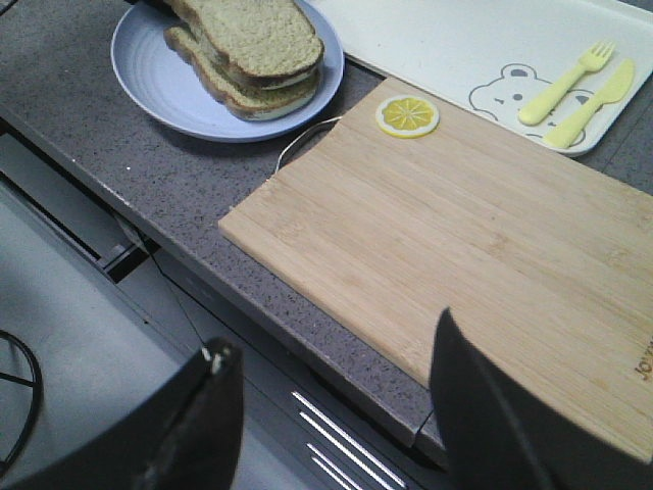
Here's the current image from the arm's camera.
Q1. does the gripper need to shift right to line up with the lemon at <406, 116>
A1. yep

Q2. gripper pushed 0.2 m where it points... still short of the lemon at <406, 116>?
A2. yep

Q3. To grab the bread at <248, 102>, do I steer left or right? Tell me briefly.
A3. My answer: left.

